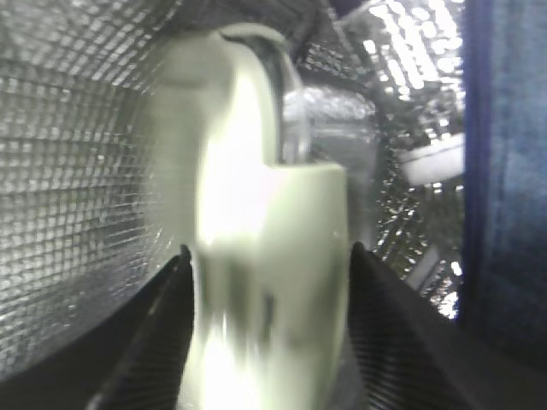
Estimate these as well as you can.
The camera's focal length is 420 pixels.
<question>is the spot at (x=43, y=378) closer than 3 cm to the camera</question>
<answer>No.</answer>
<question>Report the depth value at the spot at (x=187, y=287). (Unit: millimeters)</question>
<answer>106 mm.</answer>
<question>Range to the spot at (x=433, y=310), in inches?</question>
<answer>3.4 in.</answer>
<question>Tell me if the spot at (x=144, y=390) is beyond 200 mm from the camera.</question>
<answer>No.</answer>
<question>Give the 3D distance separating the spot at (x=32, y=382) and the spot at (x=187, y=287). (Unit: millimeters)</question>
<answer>46 mm.</answer>
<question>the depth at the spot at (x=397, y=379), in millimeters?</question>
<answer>82 mm.</answer>
